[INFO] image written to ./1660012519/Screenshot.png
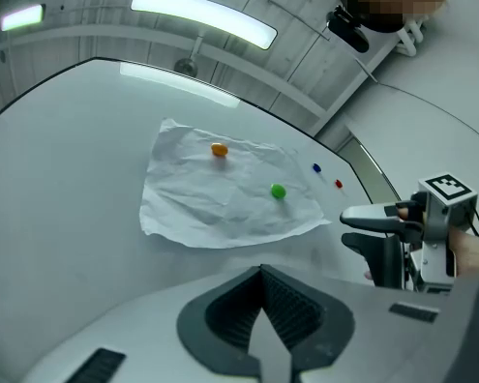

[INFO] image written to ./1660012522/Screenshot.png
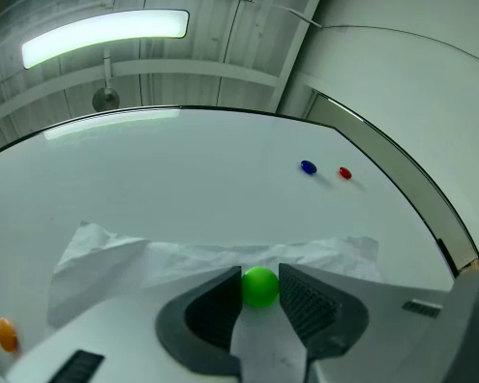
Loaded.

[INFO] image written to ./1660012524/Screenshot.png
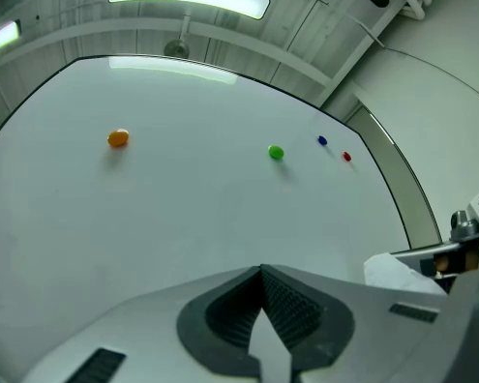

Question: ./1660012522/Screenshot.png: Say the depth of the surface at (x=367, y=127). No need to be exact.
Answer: 35 inches

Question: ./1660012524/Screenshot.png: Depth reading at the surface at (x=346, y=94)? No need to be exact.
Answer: 47 inches

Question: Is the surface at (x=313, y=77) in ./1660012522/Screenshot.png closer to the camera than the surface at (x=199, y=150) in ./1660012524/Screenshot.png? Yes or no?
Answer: no

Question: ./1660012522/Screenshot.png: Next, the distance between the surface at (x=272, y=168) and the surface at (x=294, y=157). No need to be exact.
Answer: 3 inches

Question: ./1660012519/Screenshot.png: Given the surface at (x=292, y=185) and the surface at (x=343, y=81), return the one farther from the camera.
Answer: the surface at (x=343, y=81)

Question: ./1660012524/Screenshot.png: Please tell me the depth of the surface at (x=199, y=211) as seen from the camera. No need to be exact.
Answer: 6 inches

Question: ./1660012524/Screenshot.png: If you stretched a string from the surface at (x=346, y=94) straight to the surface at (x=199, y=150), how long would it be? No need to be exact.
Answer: 74 inches

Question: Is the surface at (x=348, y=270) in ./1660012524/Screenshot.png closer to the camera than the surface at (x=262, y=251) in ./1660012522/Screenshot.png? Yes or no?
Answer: no

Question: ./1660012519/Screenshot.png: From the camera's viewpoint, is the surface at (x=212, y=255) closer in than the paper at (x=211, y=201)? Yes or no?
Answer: yes

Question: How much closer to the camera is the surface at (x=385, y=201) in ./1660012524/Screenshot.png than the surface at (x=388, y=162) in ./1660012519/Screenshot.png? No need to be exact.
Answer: 19 inches

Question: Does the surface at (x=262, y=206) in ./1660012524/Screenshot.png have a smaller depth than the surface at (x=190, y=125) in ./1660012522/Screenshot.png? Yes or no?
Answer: yes

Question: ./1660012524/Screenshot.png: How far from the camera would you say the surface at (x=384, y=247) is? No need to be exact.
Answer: 9 inches

